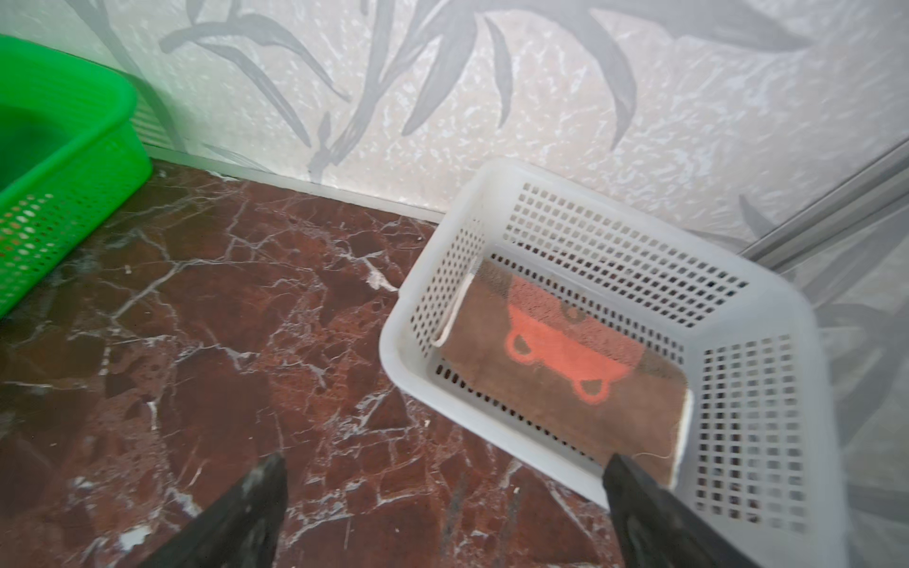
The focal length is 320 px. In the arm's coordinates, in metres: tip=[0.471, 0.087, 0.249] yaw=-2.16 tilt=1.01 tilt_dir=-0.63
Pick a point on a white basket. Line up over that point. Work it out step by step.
White basket: at (393, 354)
Where the gripper would land: (420, 486)
Error right in the image ≈ -0.026 m
Error up in the image ≈ 0.080 m
Image right, in the arm's axes = (cos(yaw), sin(yaw)) = (cos(-2.16), sin(-2.16)) = (-0.556, -0.831)
Image up, in the arm's axes = (-sin(yaw), cos(yaw)) = (0.831, -0.556)
Move = error right × image right + error up × image up = -0.026 × (-0.556, -0.831) + 0.080 × (0.831, -0.556) = (0.081, -0.023) m
Target = tip + move = (0.471, 0.087) + (0.081, -0.023) = (0.552, 0.064) m
Distance to move = √(0.081² + (-0.023)²) = 0.084 m
Lined up before moving (within 0.02 m)? 0.084 ≥ 0.02, so no
